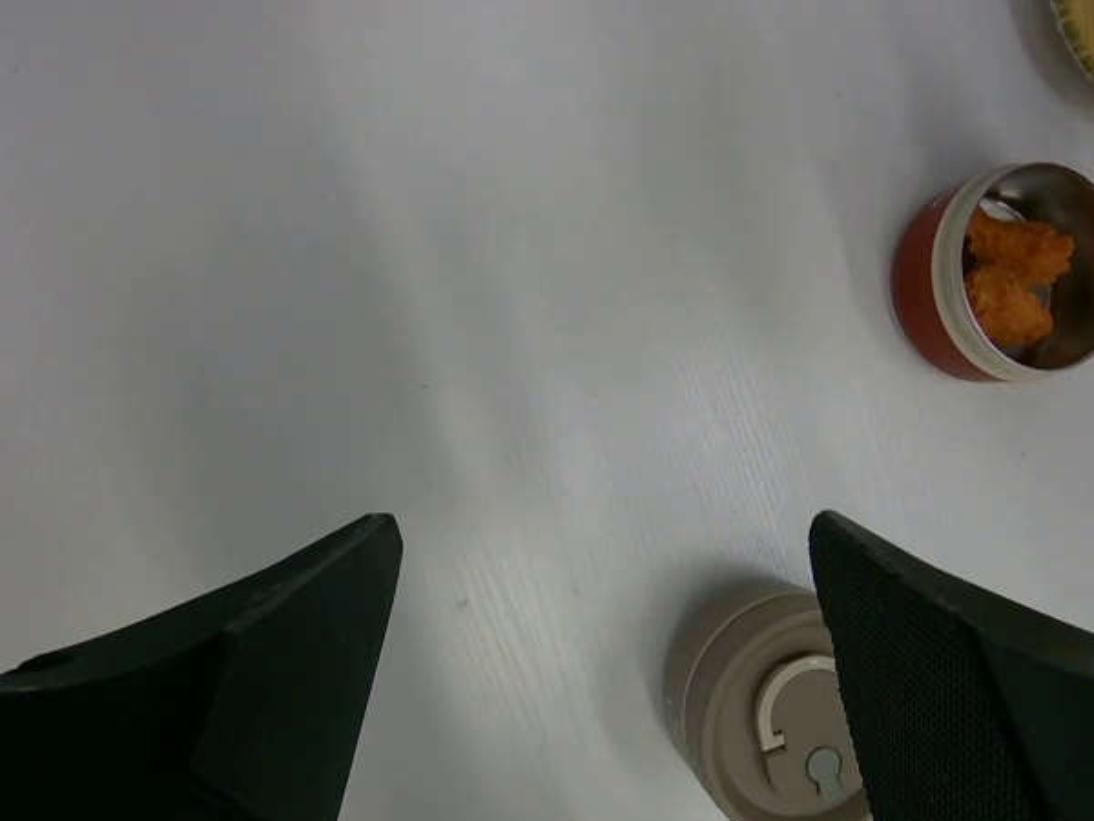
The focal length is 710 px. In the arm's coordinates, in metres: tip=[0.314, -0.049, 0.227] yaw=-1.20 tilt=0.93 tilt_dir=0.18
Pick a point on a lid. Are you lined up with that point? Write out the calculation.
Lid: at (752, 683)
Going straight down, the gripper lands at: (499, 491)
Offset right in the picture: about 0.109 m
Offset up in the picture: about -0.087 m
Picture right, in the arm's axes = (cos(yaw), sin(yaw)) = (cos(-1.20), sin(-1.20)) = (0.362, -0.932)
Picture up, in the arm's axes = (-sin(yaw), cos(yaw)) = (0.932, 0.362)
Move = offset right * picture right + offset up * picture up = 0.109 * (0.362, -0.932) + (-0.087) * (0.932, 0.362) = (-0.042, -0.133) m
Target = tip + move = (0.314, -0.049) + (-0.042, -0.133) = (0.272, -0.182) m
Distance to move = sqrt((-0.042)^2 + (-0.133)^2) = 0.139 m
Lined up (within 0.02 m)? 0.139 >= 0.02, so no
